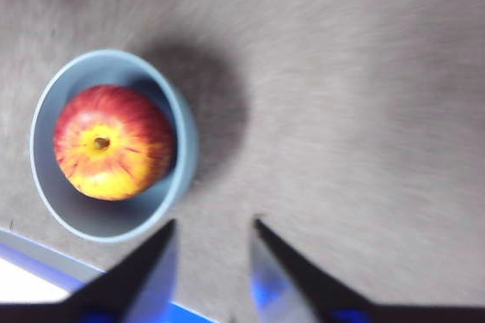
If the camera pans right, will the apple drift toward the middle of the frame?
No.
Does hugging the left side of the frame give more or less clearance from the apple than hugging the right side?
Less.
